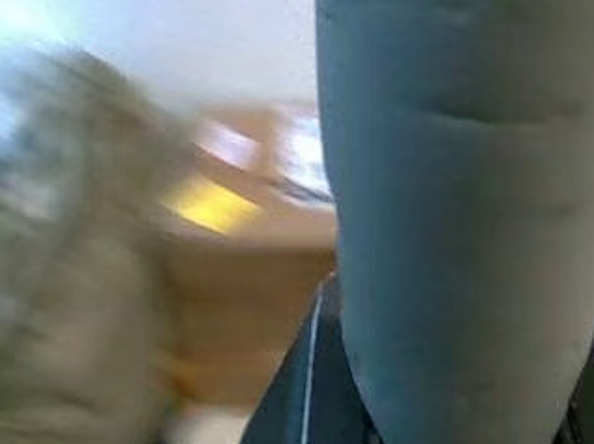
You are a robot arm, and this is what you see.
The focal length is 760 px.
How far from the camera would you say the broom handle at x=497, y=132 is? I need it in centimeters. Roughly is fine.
The broom handle at x=497, y=132 sits 7 centimeters from the camera.
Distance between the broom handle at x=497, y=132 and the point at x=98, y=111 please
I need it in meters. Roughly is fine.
The broom handle at x=497, y=132 and the point at x=98, y=111 sit about 1.00 meters from each other.
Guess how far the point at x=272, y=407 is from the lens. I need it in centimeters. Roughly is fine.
In camera coordinates, the point at x=272, y=407 has a depth of 8 centimeters.
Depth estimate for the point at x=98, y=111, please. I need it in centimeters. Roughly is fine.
Relative to the camera, the point at x=98, y=111 sits at a depth of 102 centimeters.
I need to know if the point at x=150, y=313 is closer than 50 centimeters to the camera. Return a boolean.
false
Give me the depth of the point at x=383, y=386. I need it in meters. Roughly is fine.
The point at x=383, y=386 is at a depth of 0.06 meters.
